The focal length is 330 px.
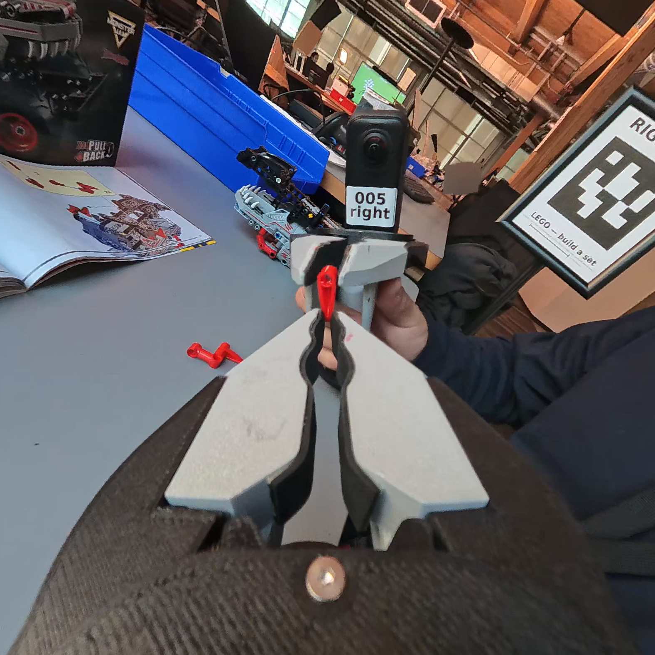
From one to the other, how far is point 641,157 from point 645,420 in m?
0.657

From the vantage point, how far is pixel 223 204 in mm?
457

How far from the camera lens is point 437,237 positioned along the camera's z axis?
0.845 m

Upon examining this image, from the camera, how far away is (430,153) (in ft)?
16.405

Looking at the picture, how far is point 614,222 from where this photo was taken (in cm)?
65.7

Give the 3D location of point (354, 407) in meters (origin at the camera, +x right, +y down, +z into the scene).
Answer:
(0.007, 0.021, 0.084)

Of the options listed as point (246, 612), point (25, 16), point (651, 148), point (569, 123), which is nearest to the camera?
point (246, 612)

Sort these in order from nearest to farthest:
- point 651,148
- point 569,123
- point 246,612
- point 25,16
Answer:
point 246,612
point 25,16
point 651,148
point 569,123

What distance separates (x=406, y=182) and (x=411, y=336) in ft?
3.610

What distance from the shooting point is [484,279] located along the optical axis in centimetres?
120.2

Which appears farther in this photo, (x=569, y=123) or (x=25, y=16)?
(x=569, y=123)

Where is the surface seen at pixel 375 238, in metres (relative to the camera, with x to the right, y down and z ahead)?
(0.033, -0.060, 0.231)

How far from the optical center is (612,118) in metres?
0.650

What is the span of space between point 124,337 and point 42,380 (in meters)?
0.052

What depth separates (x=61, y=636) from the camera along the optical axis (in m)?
0.045

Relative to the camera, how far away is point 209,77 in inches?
25.90

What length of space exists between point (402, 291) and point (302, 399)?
0.177 meters

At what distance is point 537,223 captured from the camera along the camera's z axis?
712 mm

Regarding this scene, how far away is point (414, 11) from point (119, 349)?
267.36 inches

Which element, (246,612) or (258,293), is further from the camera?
(258,293)

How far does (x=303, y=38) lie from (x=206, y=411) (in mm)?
3915

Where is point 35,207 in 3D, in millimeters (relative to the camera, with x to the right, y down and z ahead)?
(-198, -80, 234)

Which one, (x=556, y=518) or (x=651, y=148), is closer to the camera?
(x=556, y=518)
